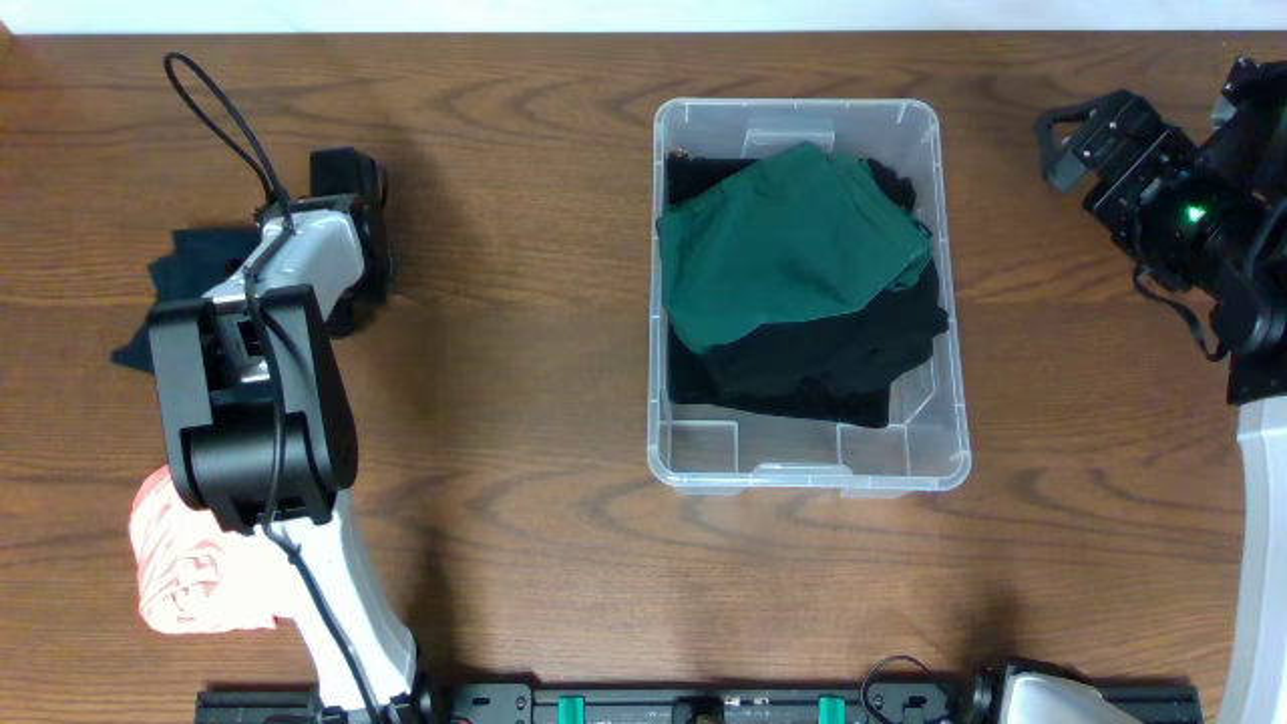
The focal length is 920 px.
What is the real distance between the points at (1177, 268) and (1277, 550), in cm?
18.7
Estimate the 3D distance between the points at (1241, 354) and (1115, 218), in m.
0.15
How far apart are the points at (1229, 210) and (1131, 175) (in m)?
0.06
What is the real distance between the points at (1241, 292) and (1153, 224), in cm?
11.8
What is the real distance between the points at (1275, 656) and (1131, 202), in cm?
27.1
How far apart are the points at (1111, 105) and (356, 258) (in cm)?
53.5
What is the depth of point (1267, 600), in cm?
41.0
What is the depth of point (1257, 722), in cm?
39.6
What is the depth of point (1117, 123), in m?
0.54
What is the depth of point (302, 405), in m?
0.53
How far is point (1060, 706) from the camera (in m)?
0.61
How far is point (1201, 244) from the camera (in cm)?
51.9
